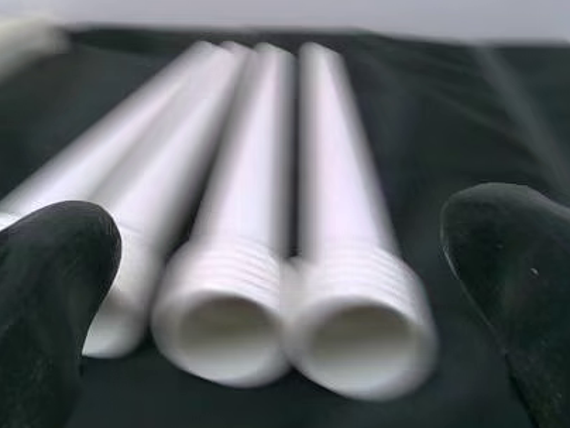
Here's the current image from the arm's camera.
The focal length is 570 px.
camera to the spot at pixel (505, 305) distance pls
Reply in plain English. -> It's about 87 mm away.
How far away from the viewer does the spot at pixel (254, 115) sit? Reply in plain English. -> Somewhere near 383 mm.
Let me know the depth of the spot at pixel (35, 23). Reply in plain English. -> Roughly 637 mm from the viewpoint.
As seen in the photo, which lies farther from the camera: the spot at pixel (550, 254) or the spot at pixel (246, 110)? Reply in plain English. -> The spot at pixel (246, 110), by depth.
